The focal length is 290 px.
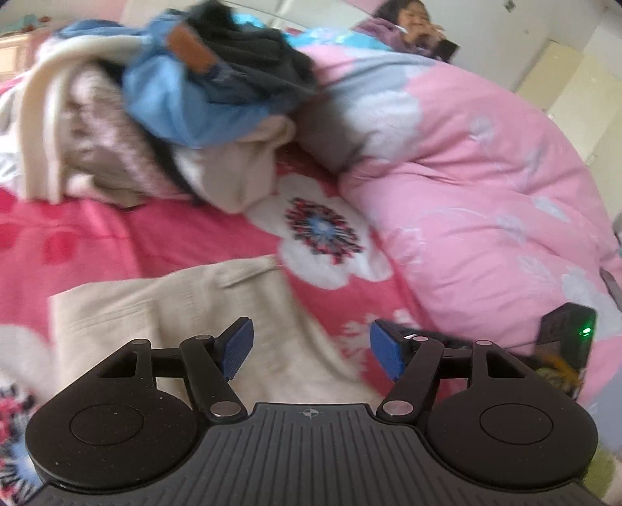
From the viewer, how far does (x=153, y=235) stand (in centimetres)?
28.9

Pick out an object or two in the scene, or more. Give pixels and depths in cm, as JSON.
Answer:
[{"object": "dark jeans", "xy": [248, 58], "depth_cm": 28.3}]

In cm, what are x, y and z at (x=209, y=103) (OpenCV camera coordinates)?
(-11.1, -16.7, 27.7)

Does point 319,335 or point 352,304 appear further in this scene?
point 352,304

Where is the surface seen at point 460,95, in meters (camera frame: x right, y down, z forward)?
(0.224, -0.238, 0.346)

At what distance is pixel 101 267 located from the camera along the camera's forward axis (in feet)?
0.774

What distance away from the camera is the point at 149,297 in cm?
19.8

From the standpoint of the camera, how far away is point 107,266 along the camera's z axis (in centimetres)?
23.9

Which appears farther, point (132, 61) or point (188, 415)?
point (132, 61)

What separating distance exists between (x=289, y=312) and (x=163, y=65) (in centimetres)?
29.3

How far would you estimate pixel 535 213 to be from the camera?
31.9 centimetres

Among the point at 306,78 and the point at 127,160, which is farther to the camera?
the point at 306,78

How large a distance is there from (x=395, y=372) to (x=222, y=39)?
0.357 meters

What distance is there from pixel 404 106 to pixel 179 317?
39.1 cm

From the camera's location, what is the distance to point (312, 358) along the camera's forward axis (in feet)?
0.784

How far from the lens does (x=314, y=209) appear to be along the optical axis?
1.526ft

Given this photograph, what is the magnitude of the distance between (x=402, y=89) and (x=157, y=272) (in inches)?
16.04

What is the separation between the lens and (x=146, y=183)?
0.934ft
